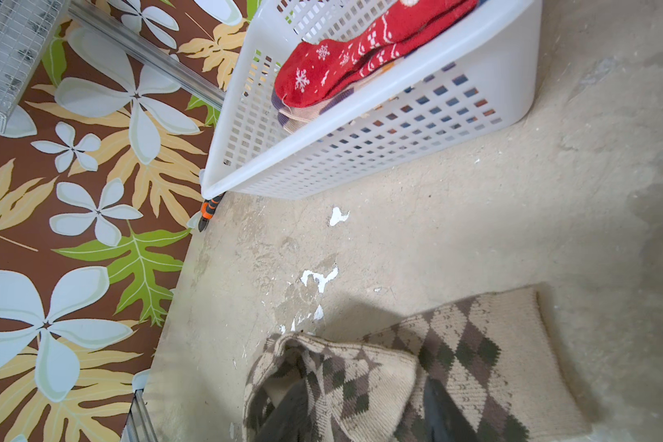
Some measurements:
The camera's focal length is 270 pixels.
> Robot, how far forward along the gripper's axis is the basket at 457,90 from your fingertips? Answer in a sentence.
The approach depth from the fingertips to the basket at 457,90 is about 10.0 centimetres.
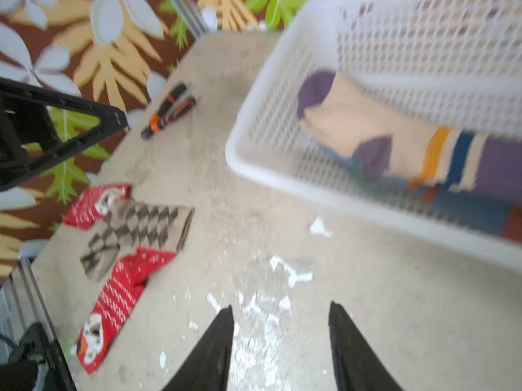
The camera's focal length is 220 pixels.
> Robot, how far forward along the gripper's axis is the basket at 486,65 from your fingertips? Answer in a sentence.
The approach depth from the fingertips to the basket at 486,65 is about 23.9 centimetres.
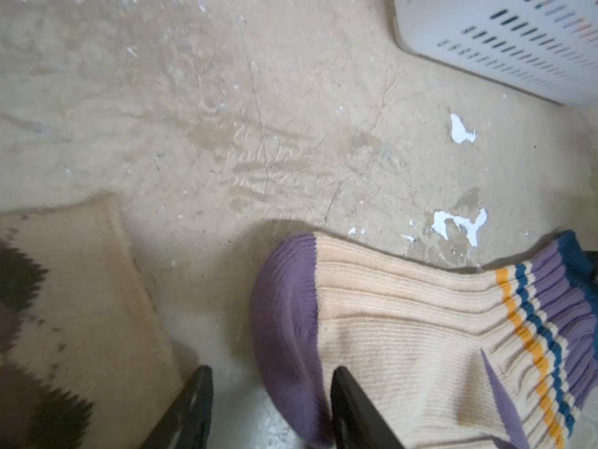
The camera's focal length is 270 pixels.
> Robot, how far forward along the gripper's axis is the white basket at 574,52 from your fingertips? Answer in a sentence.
The approach depth from the fingertips to the white basket at 574,52 is about 13.2 centimetres.
